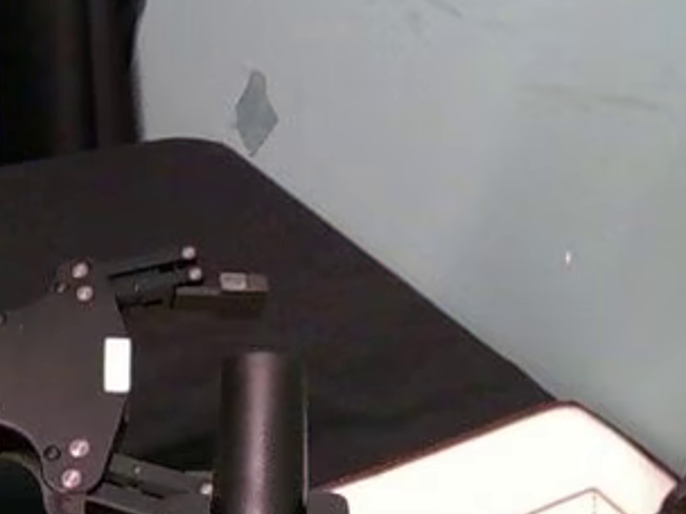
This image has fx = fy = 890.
The photo places the surface at column 215, row 337 at a depth of 21 in.
In the comparison between the surface at column 664, row 294 and the surface at column 215, row 163, the closer to the camera is the surface at column 664, row 294.
Relative to the camera, the surface at column 143, row 204 sits at a depth of 27 in.
Seen from the camera, the surface at column 62, row 359 lies at a depth of 11 in.
From the surface at column 62, row 359 to the surface at column 143, row 204 it is 16 in.
The depth of the surface at column 479, row 52 is 21 in.
A string stretched from the surface at column 215, row 337 to the surface at column 664, row 294 would measure 10 in.
